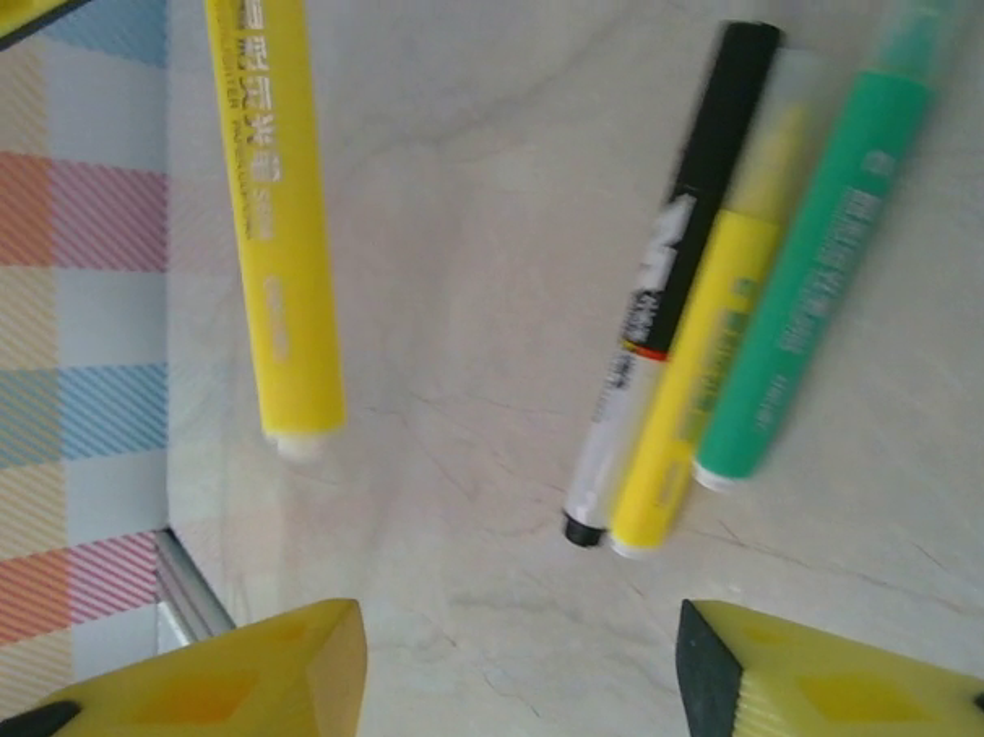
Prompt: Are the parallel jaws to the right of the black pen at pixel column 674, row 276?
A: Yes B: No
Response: B: No

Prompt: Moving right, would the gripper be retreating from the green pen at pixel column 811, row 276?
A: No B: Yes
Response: A: No

